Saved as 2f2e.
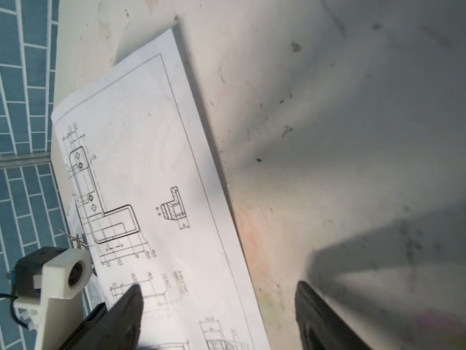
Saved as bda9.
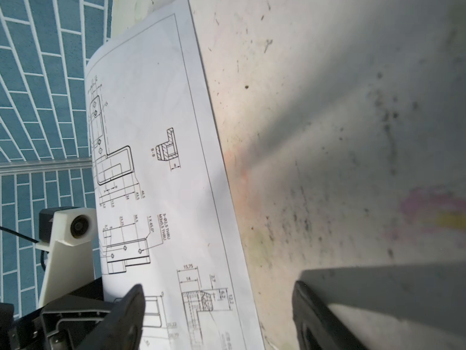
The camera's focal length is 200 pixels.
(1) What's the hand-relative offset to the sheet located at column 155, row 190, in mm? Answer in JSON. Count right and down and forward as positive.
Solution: {"right_mm": -38, "down_mm": -17, "forward_mm": 58}
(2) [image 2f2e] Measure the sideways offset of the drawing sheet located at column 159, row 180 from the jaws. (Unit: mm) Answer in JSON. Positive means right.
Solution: {"right_mm": -35}
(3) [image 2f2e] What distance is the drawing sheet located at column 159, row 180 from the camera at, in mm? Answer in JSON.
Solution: {"value_mm": 136}
